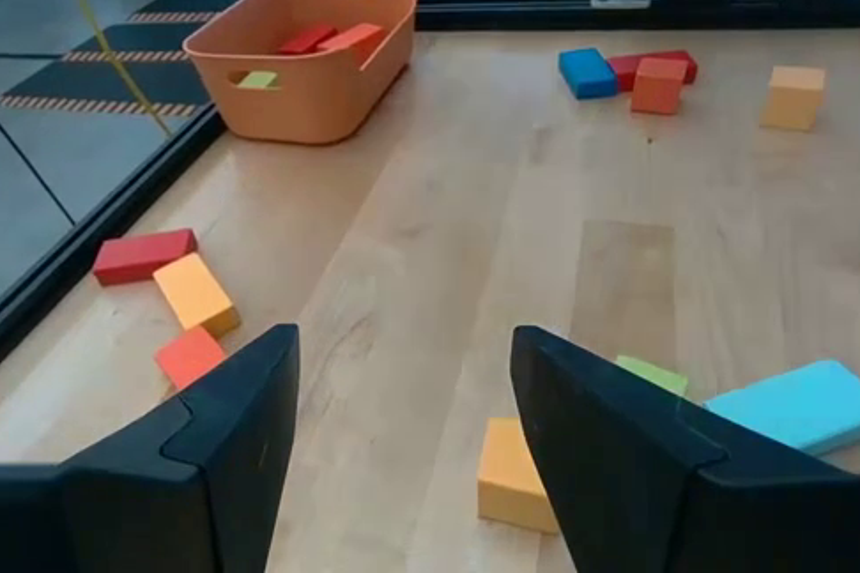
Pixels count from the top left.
my fingertips and the small light-blue block at x=586, y=71: how far apart?
A. 1619 millimeters B. 412 millimeters C. 817 millimeters
B
my fingertips and the orange cube at x=660, y=71: how far apart?
A. 273 millimeters B. 388 millimeters C. 193 millimeters
B
my fingertips and the orange block at x=200, y=305: how far apart?
A. 227 millimeters B. 49 millimeters C. 82 millimeters D. 136 millimeters
A
